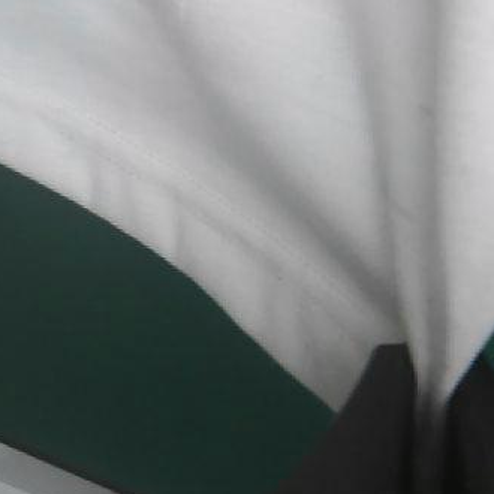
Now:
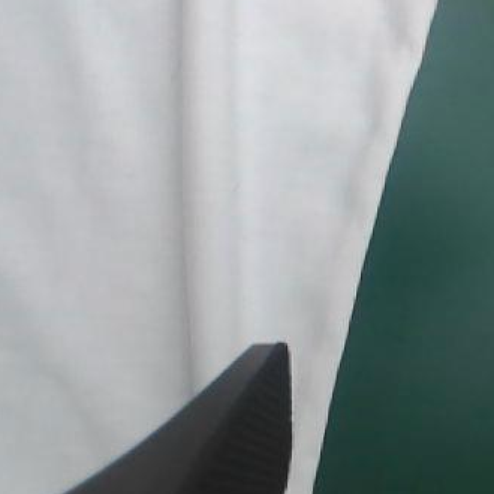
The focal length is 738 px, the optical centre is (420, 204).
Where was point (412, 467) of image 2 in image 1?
out of view
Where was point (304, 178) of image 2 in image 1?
out of view
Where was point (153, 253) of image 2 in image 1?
out of view
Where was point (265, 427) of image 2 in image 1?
on the gripper
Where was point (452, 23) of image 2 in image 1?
out of view
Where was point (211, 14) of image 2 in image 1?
out of view
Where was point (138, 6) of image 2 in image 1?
out of view
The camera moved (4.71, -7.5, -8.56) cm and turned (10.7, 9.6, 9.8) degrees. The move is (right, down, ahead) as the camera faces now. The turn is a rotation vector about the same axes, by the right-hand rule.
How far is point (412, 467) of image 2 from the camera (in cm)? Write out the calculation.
Match in image 1: out of view, so can't triangulate
Depth by eye ≈ 26.5 cm
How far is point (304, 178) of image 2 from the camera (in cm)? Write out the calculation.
Match in image 1: out of view, so can't triangulate
Depth by eye ≈ 24.7 cm
